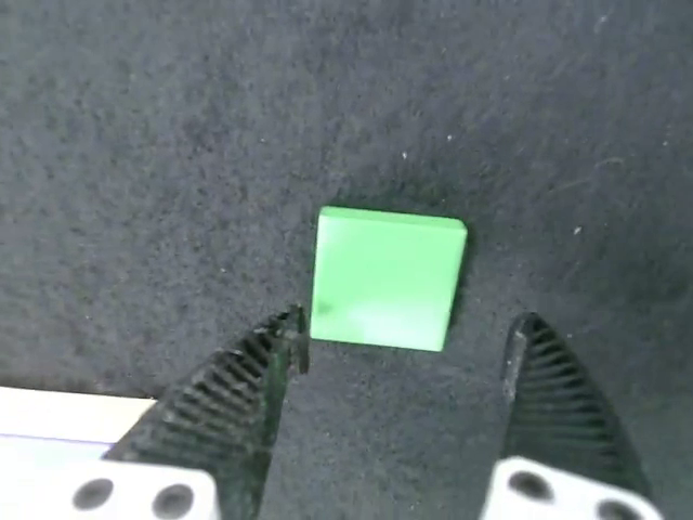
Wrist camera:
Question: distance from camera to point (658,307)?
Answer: roughly 13.7 cm

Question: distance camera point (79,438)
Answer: roughly 16.1 cm

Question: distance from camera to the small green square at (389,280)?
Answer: roughly 12.7 cm

